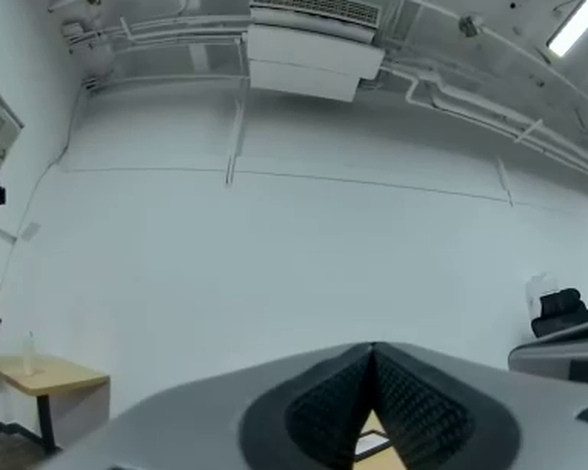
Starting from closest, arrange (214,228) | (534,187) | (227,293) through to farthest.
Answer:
(227,293)
(214,228)
(534,187)

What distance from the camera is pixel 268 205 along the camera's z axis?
145.6cm

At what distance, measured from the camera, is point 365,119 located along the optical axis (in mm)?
1778

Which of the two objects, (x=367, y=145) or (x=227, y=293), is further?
(x=367, y=145)

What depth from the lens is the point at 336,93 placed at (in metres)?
1.563

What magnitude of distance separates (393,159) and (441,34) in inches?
51.74

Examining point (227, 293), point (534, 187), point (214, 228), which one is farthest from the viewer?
point (534, 187)

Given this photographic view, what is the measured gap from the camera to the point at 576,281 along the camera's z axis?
1.164 m

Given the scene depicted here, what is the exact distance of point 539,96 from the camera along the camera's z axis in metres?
1.526

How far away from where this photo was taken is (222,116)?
1.733m

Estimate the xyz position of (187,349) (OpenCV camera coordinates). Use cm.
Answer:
(-57.6, 57.2, 115.9)

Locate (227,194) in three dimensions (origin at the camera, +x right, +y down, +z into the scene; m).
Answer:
(-0.419, -0.244, 1.483)

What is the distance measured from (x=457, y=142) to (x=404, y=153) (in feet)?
2.303

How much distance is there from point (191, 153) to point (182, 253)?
707mm

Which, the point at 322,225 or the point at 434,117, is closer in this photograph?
the point at 322,225

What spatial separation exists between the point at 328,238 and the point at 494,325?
1300 mm

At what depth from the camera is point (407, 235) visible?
1.380m

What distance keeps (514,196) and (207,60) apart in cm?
300.3

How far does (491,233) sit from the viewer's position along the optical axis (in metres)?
1.375

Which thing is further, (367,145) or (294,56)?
(367,145)

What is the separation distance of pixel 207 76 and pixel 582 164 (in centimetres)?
410.5

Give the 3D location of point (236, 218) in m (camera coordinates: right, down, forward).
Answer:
(-0.343, -0.099, 1.425)

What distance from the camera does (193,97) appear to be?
1824 millimetres
